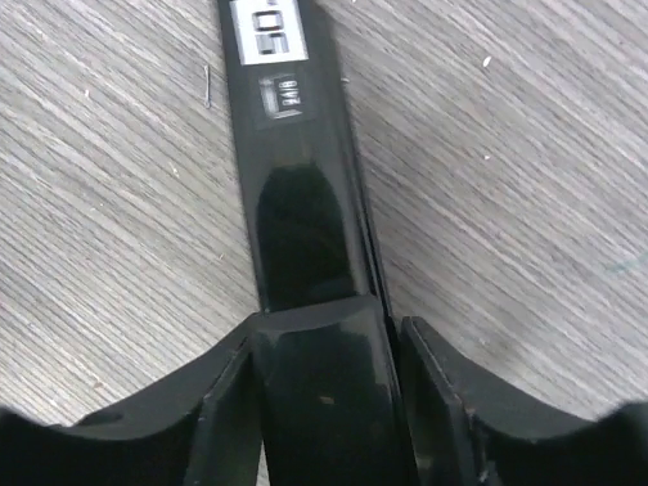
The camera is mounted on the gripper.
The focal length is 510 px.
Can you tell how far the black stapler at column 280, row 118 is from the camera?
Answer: Approximately 12.3 cm
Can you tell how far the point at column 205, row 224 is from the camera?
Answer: Approximately 15.4 cm
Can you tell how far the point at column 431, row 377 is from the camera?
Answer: Approximately 9.4 cm
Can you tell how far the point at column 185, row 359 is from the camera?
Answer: Approximately 15.5 cm
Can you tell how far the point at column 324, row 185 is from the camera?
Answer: Approximately 12.2 cm
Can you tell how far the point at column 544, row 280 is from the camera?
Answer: Approximately 14.7 cm
